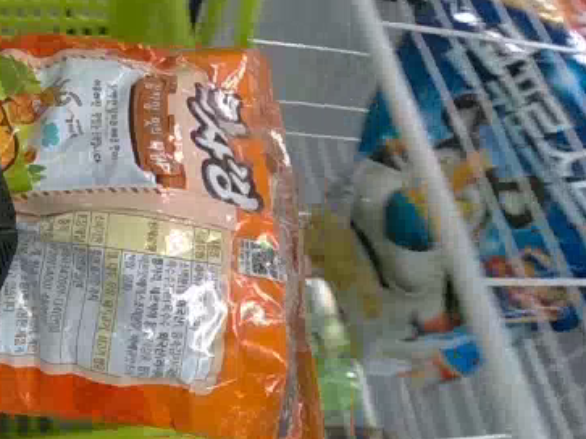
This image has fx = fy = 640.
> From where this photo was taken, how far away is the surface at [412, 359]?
Looks like 51.9 cm.
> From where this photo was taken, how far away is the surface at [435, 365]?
Looks like 51.7 cm.
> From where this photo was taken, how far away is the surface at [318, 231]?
Looks like 58.6 cm.
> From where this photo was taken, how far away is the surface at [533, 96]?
Looks like 44.6 cm.
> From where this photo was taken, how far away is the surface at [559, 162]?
Looks like 42.6 cm.
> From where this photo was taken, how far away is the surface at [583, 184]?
Looks like 41.4 cm.
